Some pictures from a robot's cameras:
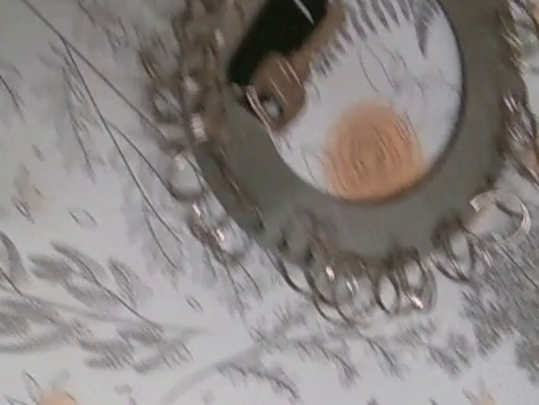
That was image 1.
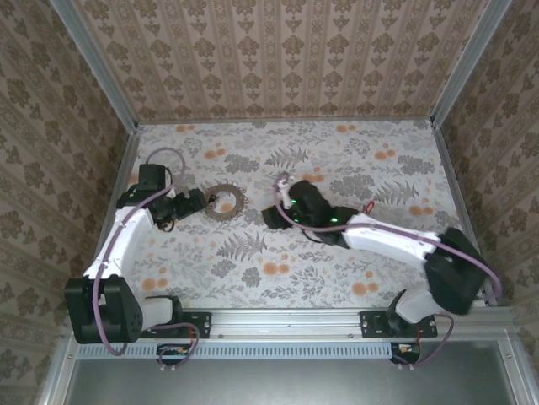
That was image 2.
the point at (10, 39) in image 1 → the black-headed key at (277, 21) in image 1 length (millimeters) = 87
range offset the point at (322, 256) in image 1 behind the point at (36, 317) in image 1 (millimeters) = 41
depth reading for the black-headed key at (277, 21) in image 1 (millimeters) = 213
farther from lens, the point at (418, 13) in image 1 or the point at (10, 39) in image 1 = point at (418, 13) in image 1
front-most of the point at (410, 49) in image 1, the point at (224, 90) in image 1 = point at (224, 90) in image 1
